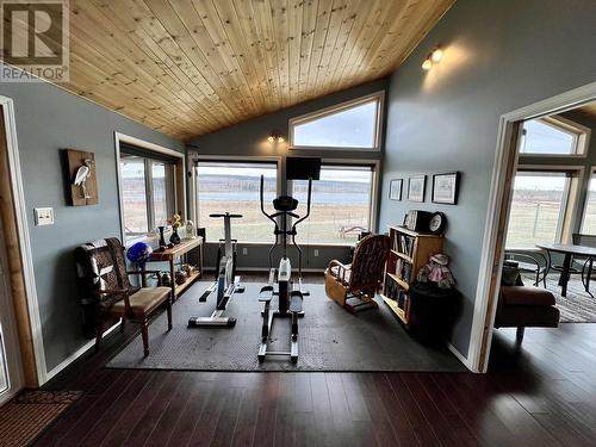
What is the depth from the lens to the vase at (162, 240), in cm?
352.7
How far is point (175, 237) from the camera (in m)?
3.80
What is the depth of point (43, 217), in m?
1.97
